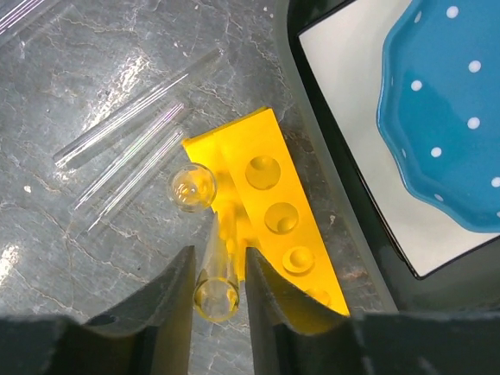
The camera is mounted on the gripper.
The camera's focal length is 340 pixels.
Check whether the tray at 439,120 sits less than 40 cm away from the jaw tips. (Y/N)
Y
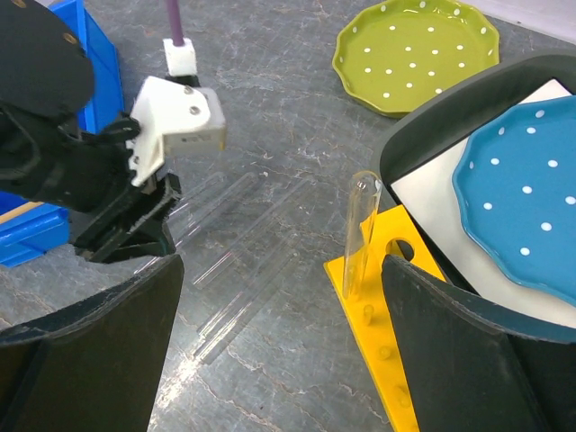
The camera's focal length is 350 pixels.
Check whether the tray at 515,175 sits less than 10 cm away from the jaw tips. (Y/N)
N
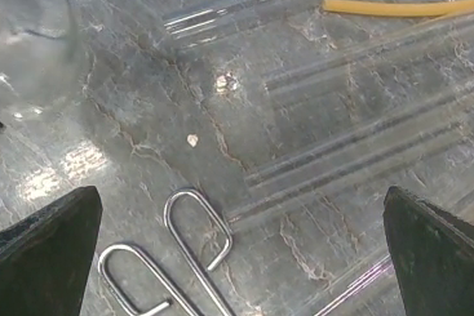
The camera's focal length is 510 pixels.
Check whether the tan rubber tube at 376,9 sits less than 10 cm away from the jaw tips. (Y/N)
N
